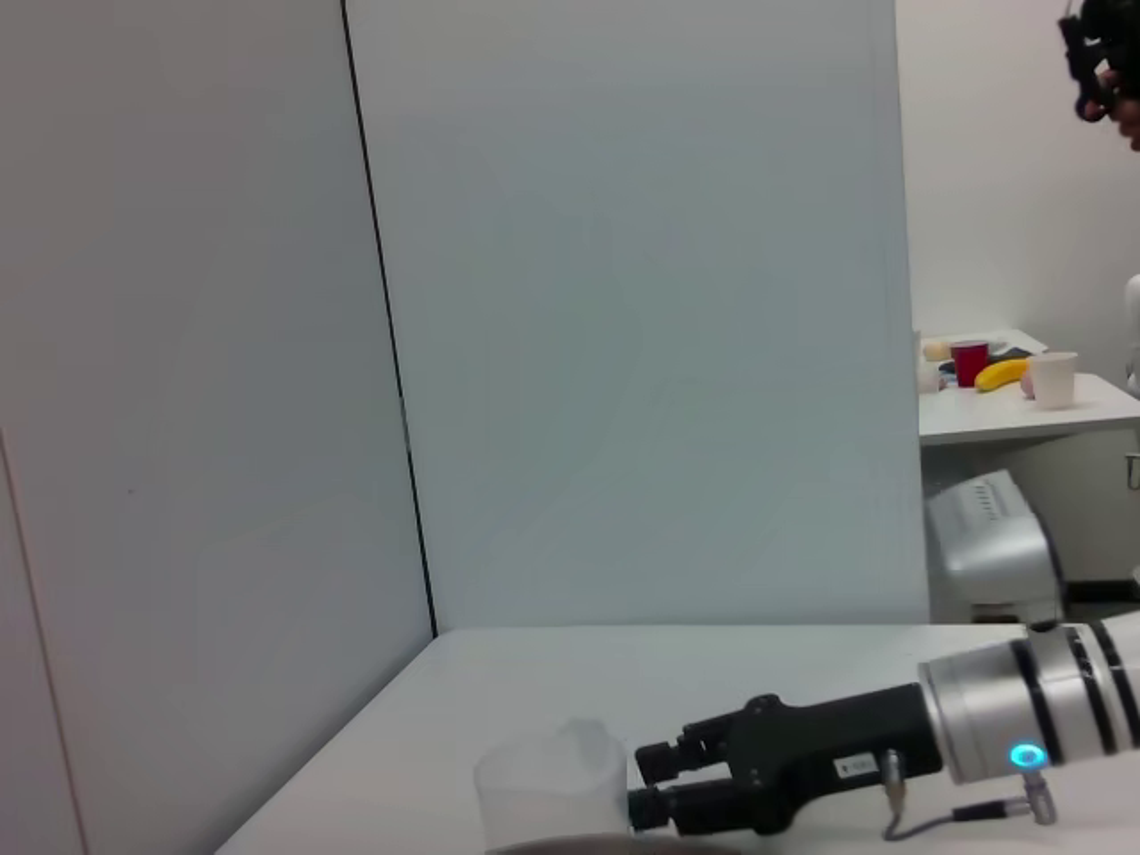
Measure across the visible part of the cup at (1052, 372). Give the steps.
Real size ≈ 8.9 cm
Edges: (1052, 353), (1052, 408)
Apparent size = 408 - 353 = 55 px
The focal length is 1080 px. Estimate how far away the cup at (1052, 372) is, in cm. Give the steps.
Distance from the camera = focal length · real size / apparent size = 1080 · 8.9 / 55 = 174.8 cm
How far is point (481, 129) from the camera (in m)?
0.814
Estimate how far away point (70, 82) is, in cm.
54.1
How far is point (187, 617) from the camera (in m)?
0.608
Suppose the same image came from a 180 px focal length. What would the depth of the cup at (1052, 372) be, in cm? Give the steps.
Distance from the camera = focal length · real size / apparent size = 180 · 8.9 / 55 = 29.1 cm
